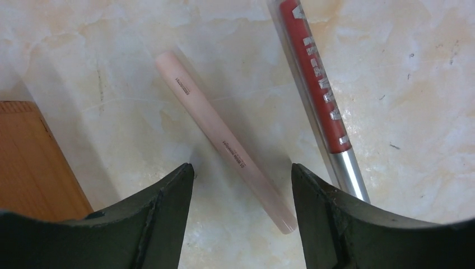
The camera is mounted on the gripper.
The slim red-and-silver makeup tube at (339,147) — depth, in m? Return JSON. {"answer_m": 0.140}
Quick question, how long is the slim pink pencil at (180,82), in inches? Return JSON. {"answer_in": 5.5}
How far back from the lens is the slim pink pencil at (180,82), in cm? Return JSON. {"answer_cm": 14.4}
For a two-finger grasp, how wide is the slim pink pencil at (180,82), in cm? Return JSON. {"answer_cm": 1.3}
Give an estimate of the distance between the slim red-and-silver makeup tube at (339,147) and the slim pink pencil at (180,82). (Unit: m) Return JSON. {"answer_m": 0.100}
